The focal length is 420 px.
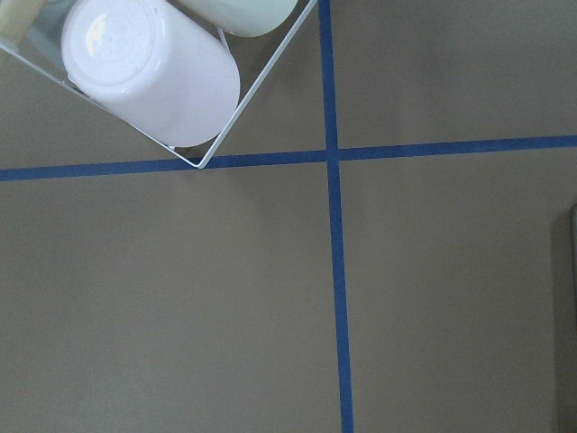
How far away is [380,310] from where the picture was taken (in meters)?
0.349

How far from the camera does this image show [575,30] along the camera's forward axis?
1.124ft

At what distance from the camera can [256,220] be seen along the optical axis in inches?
13.85

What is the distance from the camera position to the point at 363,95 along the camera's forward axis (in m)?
0.349

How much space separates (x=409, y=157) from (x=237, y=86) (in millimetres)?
160

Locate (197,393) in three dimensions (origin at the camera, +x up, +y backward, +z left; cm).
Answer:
(-14.8, -35.4, 7.7)

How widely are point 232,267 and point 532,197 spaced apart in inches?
10.04

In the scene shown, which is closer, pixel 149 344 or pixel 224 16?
pixel 224 16

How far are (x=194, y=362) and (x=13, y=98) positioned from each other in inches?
10.74

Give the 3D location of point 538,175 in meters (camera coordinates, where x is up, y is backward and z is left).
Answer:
(0.036, -0.344, -0.205)

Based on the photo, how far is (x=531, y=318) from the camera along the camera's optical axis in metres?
0.345

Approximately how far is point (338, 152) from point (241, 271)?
0.128 meters

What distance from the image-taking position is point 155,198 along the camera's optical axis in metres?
0.354

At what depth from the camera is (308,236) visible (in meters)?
0.351

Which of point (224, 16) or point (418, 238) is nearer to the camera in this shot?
point (224, 16)

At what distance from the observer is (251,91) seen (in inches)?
13.75

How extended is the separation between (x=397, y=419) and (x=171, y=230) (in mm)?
247

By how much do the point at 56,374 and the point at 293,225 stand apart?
9.44 inches

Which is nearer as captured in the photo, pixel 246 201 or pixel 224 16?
pixel 224 16

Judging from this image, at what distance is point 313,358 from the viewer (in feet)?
1.152

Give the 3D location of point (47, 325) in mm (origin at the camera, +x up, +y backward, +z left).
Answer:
(-91, -358, 207)
